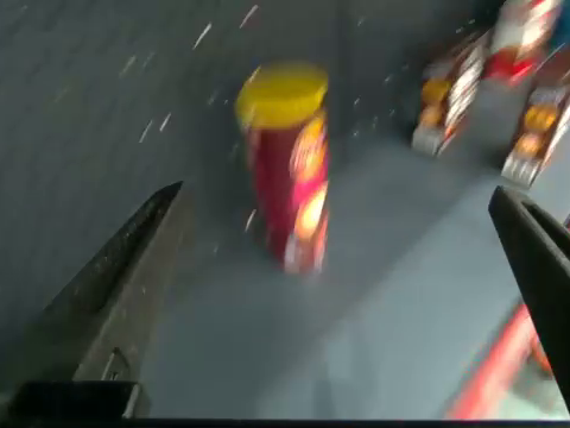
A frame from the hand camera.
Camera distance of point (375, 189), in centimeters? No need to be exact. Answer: about 50cm
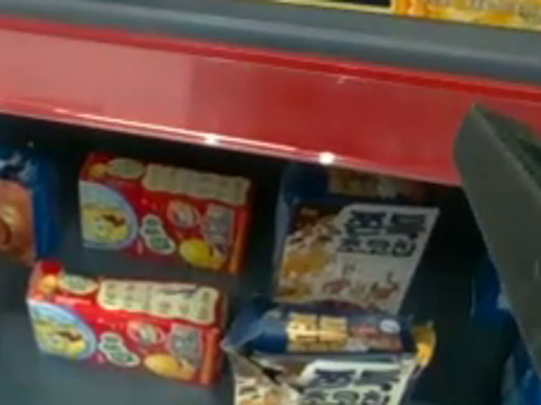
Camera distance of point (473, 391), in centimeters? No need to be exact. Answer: about 68cm
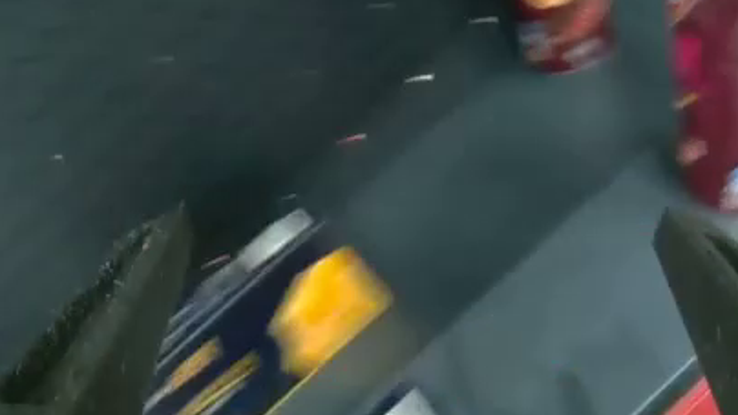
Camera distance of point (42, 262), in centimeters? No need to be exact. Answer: about 38cm
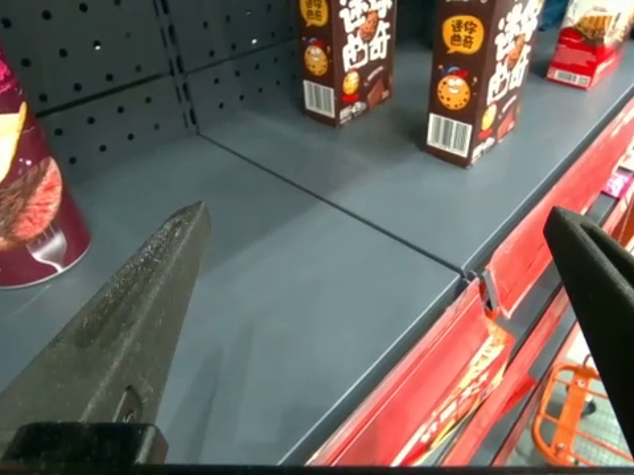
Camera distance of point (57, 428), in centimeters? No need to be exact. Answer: about 7cm
